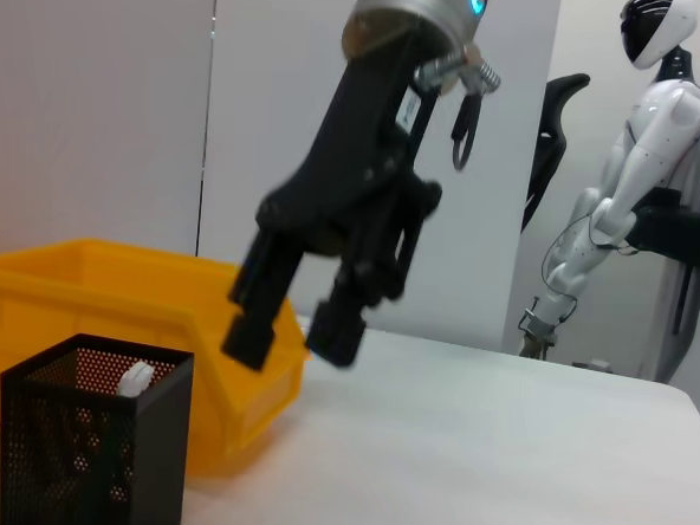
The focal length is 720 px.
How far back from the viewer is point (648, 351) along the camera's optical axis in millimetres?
2147

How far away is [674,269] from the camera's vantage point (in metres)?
2.03

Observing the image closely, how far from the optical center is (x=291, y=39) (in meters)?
0.85

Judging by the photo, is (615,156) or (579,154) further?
(579,154)

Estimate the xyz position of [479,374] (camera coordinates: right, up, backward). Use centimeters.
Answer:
(13.6, -11.8, -75.9)

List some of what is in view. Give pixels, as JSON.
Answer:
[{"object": "black mesh pen holder", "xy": [94, 457]}, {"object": "yellow trash can", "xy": [112, 290]}]

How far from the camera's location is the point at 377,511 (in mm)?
470

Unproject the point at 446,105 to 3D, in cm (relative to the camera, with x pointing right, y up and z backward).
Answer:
(11.1, 18.1, -83.9)

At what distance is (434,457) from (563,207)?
2.13 meters

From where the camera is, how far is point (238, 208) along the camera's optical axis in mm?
904

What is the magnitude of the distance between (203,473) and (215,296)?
15.1 centimetres

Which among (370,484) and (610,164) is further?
(610,164)

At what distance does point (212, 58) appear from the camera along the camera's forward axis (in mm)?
869

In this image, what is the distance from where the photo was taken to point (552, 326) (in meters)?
2.05

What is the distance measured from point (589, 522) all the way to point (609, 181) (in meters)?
1.79

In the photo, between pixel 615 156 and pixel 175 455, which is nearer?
pixel 175 455

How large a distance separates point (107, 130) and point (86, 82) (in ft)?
0.18

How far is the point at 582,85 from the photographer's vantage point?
204.9 cm
